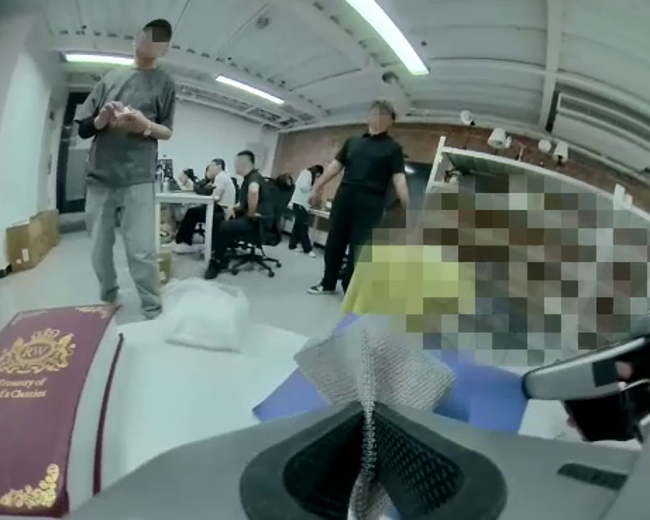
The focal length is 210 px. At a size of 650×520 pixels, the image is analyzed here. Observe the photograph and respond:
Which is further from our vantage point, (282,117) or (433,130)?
(282,117)

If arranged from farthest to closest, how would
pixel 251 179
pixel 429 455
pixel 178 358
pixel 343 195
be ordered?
pixel 251 179
pixel 343 195
pixel 178 358
pixel 429 455

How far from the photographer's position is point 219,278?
6.586 feet

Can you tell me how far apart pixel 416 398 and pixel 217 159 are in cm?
332.9

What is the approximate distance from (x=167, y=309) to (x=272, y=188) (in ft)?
7.481

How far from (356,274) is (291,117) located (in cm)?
488.3

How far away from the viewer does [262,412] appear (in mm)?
163

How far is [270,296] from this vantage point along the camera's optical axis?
1.837 meters

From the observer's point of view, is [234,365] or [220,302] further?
[220,302]

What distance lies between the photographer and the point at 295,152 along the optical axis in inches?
185.38

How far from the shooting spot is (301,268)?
269.9 centimetres

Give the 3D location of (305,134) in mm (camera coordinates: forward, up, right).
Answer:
(4548, 2761, -494)

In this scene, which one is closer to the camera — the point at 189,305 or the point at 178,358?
the point at 178,358

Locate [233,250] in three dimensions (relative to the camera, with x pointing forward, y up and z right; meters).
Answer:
(2.641, 0.141, -1.134)

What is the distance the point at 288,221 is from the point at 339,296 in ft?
9.751

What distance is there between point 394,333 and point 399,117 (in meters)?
3.898

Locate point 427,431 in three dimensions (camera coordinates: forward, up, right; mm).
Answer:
(58, -65, 37)

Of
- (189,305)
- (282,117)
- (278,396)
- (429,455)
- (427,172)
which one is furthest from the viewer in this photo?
(282,117)

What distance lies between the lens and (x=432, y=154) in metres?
2.724

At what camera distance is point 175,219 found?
2.911m

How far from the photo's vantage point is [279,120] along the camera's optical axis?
482.3cm

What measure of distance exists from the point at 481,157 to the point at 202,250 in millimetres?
3421

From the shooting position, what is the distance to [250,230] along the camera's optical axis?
82.14 inches
